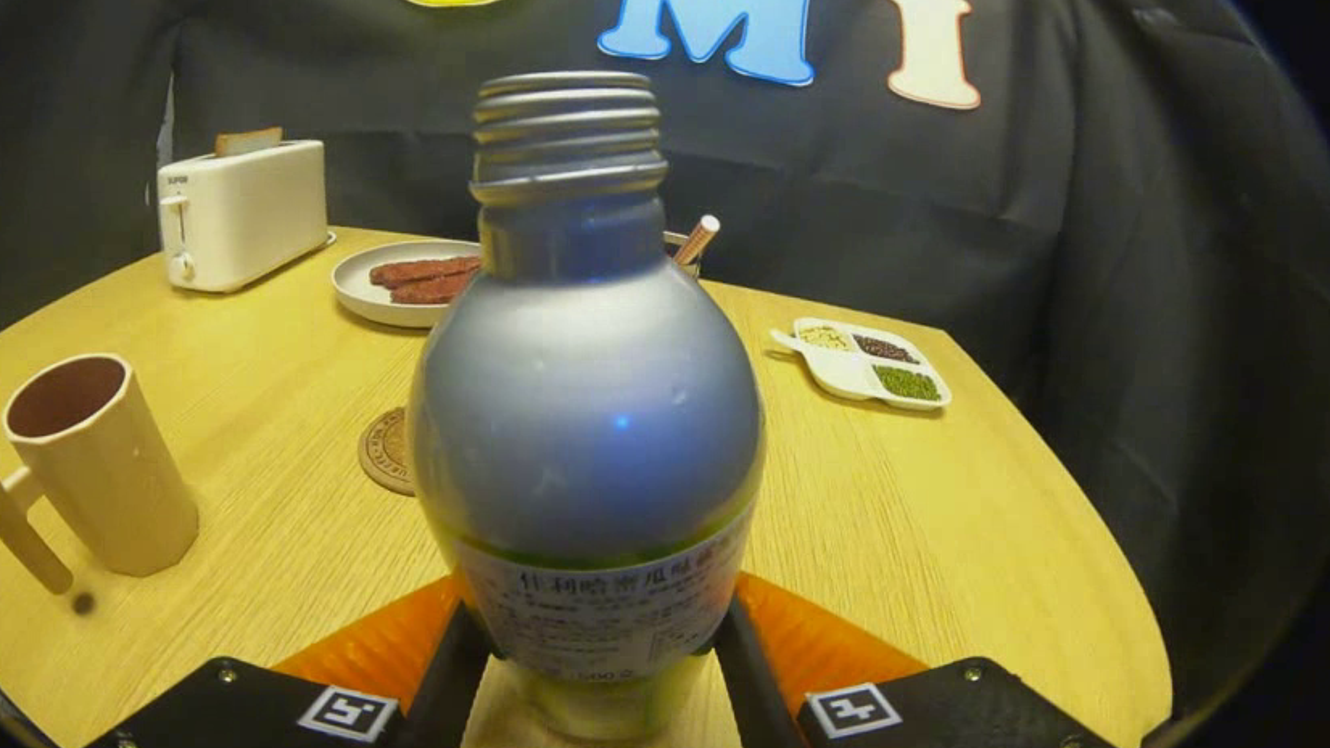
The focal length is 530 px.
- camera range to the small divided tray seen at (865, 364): 17.7 in
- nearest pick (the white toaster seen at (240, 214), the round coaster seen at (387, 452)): The round coaster
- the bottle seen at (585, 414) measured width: 2.2 in
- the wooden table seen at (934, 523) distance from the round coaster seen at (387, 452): 13.7 in
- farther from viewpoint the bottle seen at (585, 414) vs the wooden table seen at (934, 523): The wooden table
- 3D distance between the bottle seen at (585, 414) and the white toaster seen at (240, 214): 23.0 in
